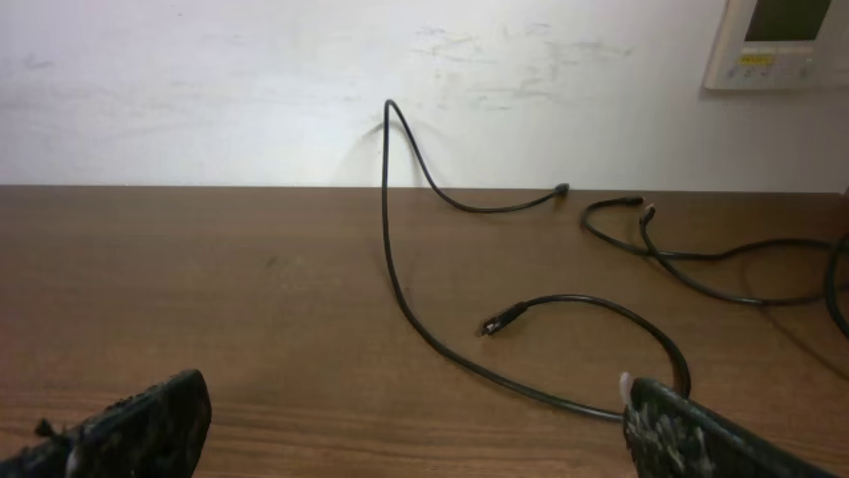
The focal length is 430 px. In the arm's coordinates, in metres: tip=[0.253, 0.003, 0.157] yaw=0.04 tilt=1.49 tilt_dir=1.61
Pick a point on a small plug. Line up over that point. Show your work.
Small plug: pixel (508, 316)
Spot straight below the gripper: below the picture
Gap right in the picture ≈ 0.071 m
Gap up in the picture ≈ 0.222 m
Picture right, in the arm's axes = (cos(yaw), sin(yaw)) = (cos(0.04), sin(0.04)) = (0.999, 0.040)
Picture up, in the arm's axes = (-sin(yaw), cos(yaw)) = (-0.040, 0.999)
Move = gap right × picture right + gap up × picture up = 0.071 × (0.999, 0.040) + 0.222 × (-0.040, 0.999) = (0.062, 0.225) m
Goal = tip + move = (0.253, 0.003) + (0.062, 0.225) = (0.315, 0.228) m
Distance to move = √(0.062² + 0.225²) = 0.233 m
Lined up to begin with (within 0.02 m)? 0.233 ≥ 0.02, so no
